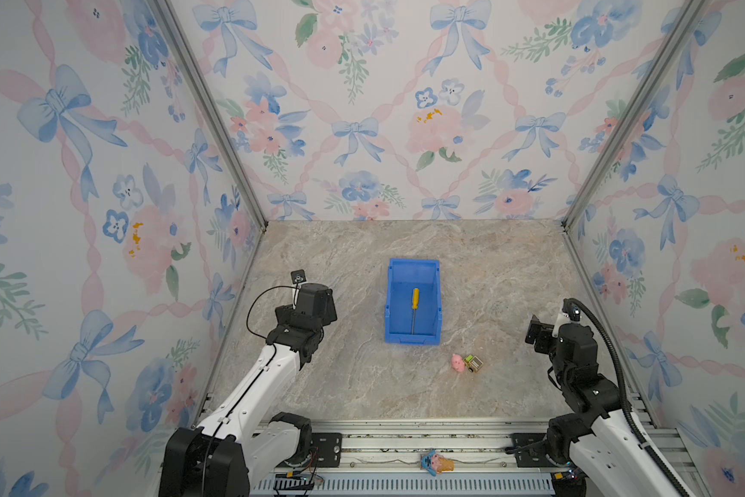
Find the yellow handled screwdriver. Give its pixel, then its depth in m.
(416, 294), 1.010 m
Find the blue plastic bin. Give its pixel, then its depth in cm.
(403, 325), 95.2 cm
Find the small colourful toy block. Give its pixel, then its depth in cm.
(473, 364), 85.2 cm
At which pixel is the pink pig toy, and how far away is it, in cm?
(457, 362), 86.1 cm
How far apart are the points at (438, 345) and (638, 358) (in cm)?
57.2
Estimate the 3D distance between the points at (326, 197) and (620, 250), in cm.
98.1
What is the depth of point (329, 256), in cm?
112.9
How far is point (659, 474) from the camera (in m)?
0.474
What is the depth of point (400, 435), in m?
0.790
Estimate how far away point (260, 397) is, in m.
0.480
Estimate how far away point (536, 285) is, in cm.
104.9
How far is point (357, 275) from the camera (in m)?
1.075
